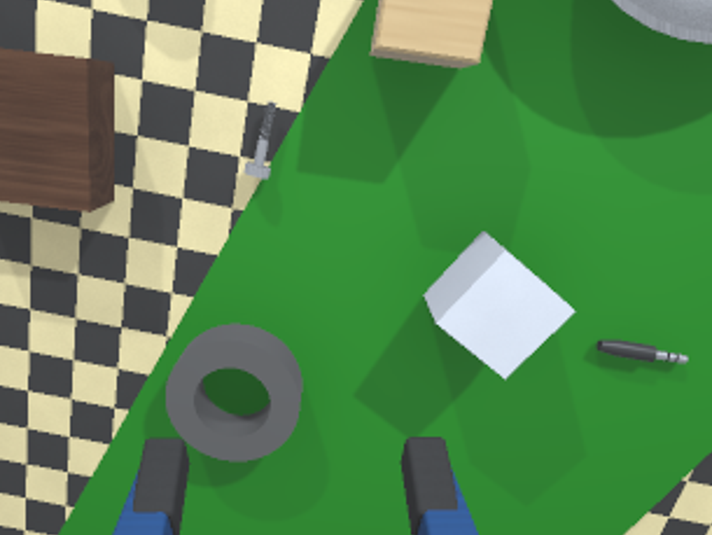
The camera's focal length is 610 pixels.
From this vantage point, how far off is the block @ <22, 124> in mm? 206
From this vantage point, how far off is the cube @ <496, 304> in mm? 218
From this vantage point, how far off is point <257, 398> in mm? 261
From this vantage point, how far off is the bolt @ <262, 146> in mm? 228
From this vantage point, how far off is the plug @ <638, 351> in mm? 254
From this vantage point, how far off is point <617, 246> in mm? 249
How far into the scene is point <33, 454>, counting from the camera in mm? 267
